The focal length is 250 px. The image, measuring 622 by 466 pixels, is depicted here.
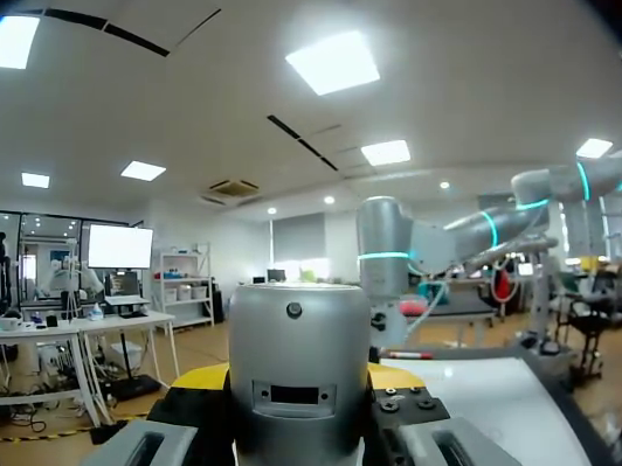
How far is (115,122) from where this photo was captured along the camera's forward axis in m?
1.82

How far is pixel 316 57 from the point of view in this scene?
152.6 centimetres

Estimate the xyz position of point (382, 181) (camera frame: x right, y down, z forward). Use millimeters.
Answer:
(1241, -908, 4119)

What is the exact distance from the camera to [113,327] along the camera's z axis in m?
1.14

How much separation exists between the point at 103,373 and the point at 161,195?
3.40 meters

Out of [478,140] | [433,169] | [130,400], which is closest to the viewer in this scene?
[130,400]

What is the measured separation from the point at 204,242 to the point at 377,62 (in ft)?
15.16

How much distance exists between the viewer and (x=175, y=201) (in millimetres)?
4477

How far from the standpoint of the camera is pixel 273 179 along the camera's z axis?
4.10 m

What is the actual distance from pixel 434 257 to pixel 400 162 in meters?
3.48

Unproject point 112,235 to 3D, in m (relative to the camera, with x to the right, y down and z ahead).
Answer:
(-1.638, -0.032, 1.577)

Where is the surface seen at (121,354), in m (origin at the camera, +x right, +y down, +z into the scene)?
(-2.021, 1.228, 1.809)

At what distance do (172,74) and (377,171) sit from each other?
328.0 centimetres

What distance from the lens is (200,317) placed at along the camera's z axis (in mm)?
4433

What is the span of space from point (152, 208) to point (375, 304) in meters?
4.92

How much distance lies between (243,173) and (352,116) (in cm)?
199.1

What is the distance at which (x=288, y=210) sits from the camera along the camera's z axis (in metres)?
5.53

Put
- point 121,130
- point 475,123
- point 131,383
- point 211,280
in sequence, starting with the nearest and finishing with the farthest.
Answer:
point 131,383
point 121,130
point 475,123
point 211,280

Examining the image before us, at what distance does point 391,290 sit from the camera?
16.56 inches

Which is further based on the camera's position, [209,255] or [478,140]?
[209,255]

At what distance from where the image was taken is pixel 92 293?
1.85m

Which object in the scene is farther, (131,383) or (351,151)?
(351,151)
